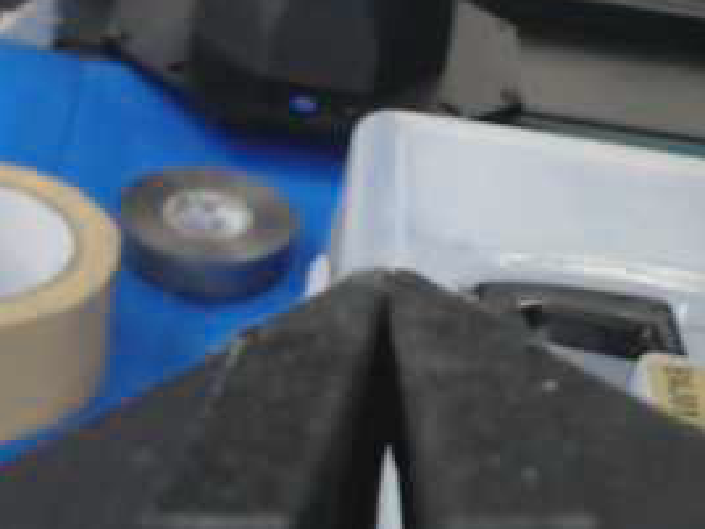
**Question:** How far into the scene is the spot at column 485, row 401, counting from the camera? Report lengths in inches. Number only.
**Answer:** 4.5

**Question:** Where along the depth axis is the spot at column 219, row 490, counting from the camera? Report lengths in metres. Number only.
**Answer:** 0.095

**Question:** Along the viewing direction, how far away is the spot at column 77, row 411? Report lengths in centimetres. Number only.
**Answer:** 59.8

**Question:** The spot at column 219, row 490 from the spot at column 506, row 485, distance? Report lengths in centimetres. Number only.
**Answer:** 1.6

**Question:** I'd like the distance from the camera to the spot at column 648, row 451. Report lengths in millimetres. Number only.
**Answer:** 102

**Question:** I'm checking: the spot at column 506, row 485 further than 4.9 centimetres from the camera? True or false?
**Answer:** True

